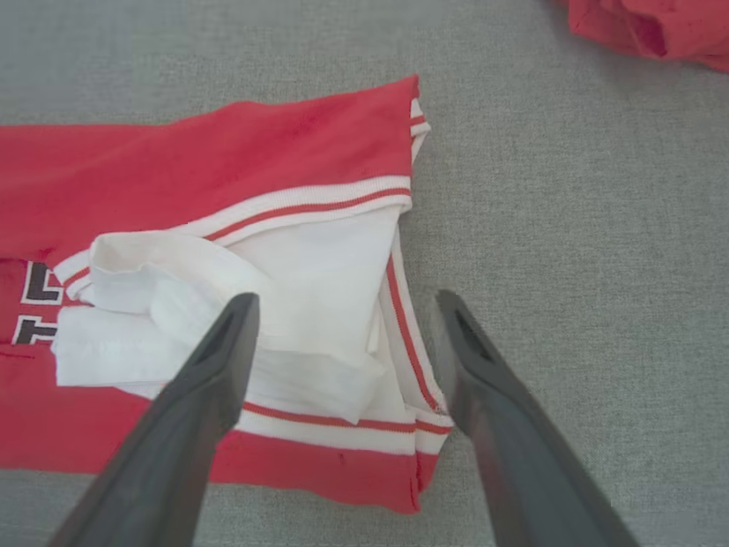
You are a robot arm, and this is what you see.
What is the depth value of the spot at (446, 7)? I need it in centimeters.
around 25.0 centimetres
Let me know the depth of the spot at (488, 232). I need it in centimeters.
around 20.8 centimetres
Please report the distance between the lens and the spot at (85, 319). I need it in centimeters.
around 18.0 centimetres
